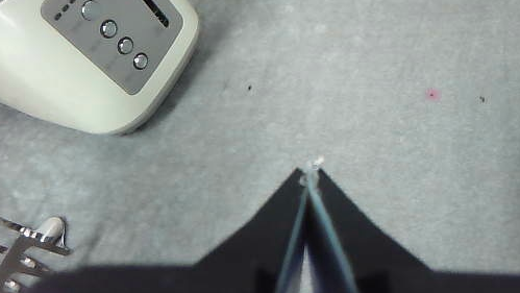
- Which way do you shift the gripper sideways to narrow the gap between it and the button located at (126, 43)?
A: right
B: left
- B
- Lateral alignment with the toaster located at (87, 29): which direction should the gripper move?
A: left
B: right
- A
